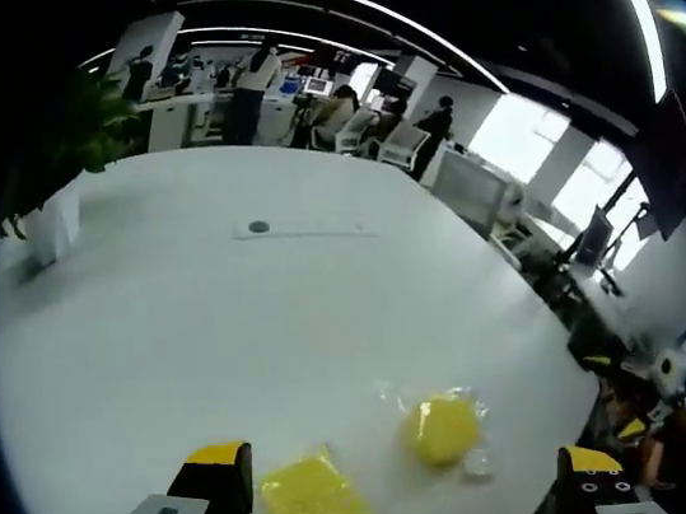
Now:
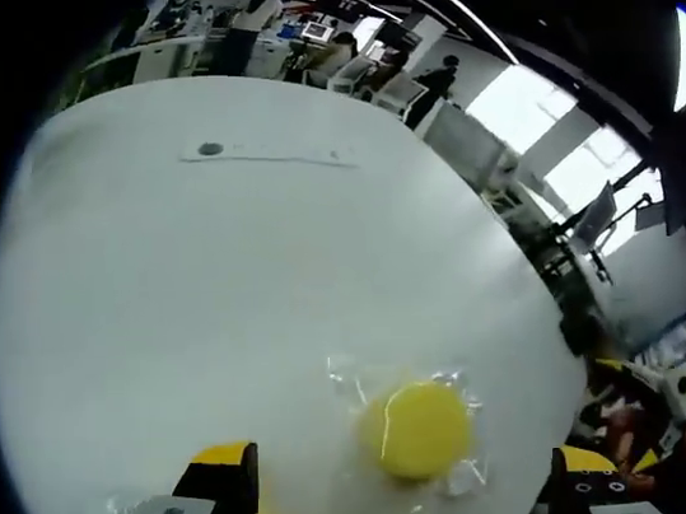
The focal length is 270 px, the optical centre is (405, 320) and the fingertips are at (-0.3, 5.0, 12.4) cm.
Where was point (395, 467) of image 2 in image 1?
[427, 450]
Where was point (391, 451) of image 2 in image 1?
[424, 437]
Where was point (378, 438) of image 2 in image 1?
[415, 429]
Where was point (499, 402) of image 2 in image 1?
[510, 417]
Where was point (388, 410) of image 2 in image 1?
[420, 410]
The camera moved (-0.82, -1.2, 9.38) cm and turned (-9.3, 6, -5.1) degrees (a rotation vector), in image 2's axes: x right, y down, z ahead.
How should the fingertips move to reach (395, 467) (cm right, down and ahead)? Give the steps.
Same point in image 1: (427, 450)
Lens distortion: large, but it has little effect on this depth
Without the rotation = (427, 450) rotated by (9.3, -6, 5.1) degrees = (389, 400)
Disparity in y = 400 - 467 = -67 px
Pixels from centre = 400 - 320 = 80 px
Depth = (focal length × move down - pixels from centre × move ahead) / disparity = (270 × (-1.2) - 80 × 9.38) / (-67) = (-324 - 750.4) / (-67) = -1074.4 / (-67) = 16.0 cm
Right of the camera ≈ -0.7 cm
Down from the camera ≈ 9.7 cm
From the fingertips = (right, down, depth) - fingertips = (-0.7, 9.7, 16.0) - (-0.3, 5.0, 12.4) = (-0.4, 4.7, 3.6) cm
Would the fingertips close on that exact spot? no
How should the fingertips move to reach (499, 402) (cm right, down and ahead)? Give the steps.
Same point in image 1: (510, 417)
Lens distortion: too large to triangulate
Depth ≈ 30.4 cm
Right of the camera ≈ 11.5 cm
Down from the camera ≈ 10.0 cm
From the fingertips = (right, down, depth) - fingertips = (11.5, 10.0, 30.4) - (-0.3, 5.0, 12.4) = (11.8, 5.0, 18.0) cm
Would the fingertips close on that exact spot? no
